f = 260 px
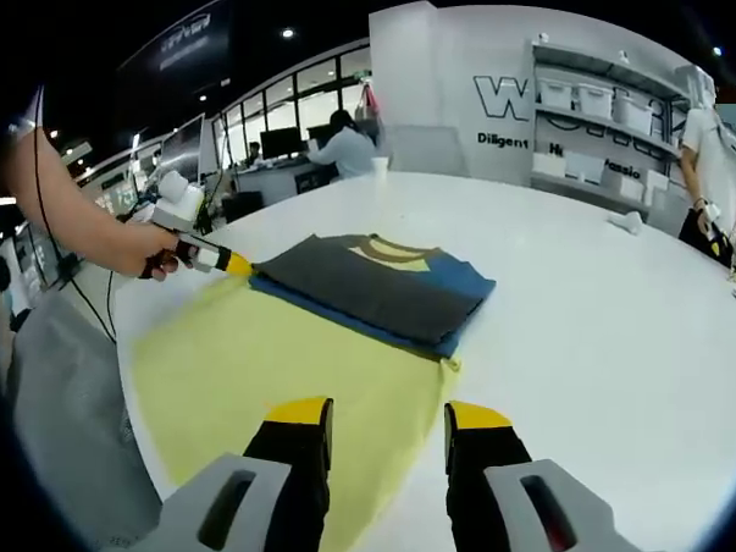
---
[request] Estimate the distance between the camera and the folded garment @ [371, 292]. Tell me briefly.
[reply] 30.8 cm.
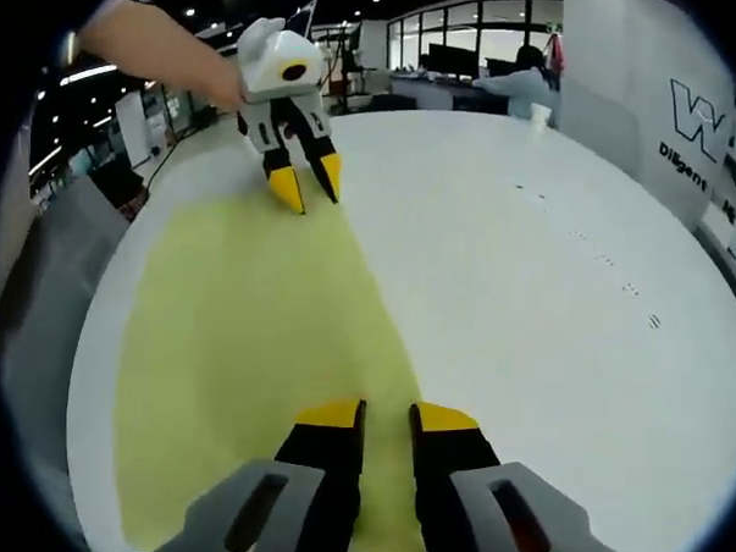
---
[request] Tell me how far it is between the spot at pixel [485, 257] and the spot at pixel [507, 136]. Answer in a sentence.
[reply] I'd say 45.9 cm.
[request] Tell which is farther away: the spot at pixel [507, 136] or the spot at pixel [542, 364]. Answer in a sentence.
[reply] The more distant is the spot at pixel [507, 136].
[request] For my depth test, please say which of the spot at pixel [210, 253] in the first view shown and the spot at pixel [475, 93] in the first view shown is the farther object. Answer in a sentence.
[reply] The spot at pixel [475, 93] in the first view shown lies farther out.
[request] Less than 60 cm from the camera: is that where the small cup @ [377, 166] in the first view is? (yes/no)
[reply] no
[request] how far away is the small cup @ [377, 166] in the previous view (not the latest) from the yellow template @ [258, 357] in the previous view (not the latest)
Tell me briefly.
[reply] About 94.5 cm apart.
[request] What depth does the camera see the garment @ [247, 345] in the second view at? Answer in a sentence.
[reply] It's 14.5 cm away.
